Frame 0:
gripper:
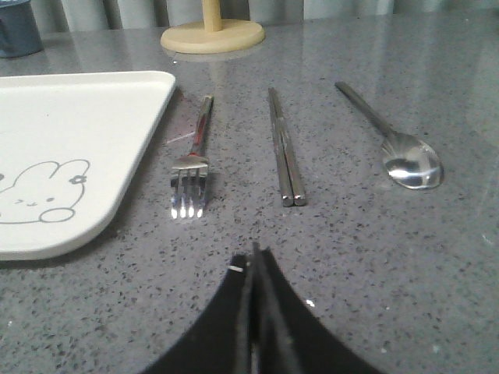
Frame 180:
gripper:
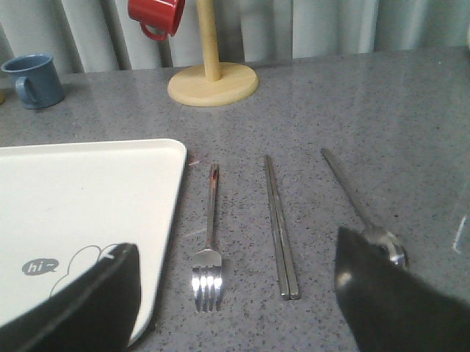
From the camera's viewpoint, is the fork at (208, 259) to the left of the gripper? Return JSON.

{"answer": true}

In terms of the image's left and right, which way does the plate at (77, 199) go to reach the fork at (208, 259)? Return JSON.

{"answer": "right"}

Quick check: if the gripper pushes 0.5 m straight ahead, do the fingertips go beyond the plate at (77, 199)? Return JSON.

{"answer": true}

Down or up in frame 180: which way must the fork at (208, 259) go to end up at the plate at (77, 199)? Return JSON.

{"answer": "up"}

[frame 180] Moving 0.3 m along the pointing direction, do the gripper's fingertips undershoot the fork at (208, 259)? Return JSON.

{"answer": false}

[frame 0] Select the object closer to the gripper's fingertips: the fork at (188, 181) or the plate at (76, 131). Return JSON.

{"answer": "fork"}

